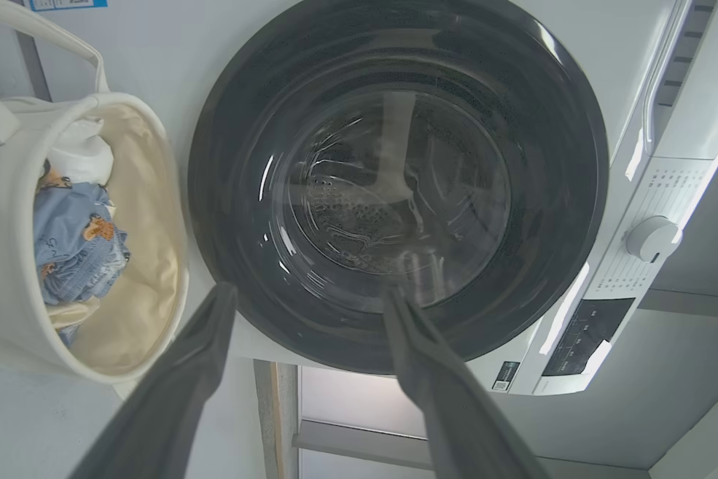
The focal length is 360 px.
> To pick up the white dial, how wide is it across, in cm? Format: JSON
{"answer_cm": 5.4}
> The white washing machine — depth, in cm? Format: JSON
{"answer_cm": 32.6}
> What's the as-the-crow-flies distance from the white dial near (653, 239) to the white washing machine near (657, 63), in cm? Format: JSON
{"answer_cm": 20.4}
